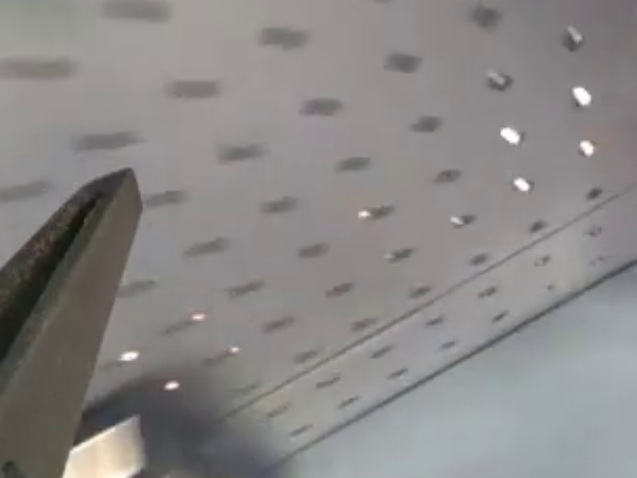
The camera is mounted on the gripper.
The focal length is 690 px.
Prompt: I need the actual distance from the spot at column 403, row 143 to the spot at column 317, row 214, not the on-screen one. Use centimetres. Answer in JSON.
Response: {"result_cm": 3.3}

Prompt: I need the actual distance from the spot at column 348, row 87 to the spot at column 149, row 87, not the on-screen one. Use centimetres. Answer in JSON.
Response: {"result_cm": 5.1}

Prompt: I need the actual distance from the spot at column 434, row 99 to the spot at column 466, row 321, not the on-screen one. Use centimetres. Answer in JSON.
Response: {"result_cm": 11.5}

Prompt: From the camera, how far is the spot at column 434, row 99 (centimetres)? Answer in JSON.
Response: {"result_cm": 19.0}

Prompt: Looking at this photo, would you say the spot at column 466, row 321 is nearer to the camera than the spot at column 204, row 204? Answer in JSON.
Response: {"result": false}

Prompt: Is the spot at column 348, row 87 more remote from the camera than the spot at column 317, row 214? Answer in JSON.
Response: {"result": false}

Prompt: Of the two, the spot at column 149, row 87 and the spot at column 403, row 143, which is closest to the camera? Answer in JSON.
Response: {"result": "spot at column 149, row 87"}

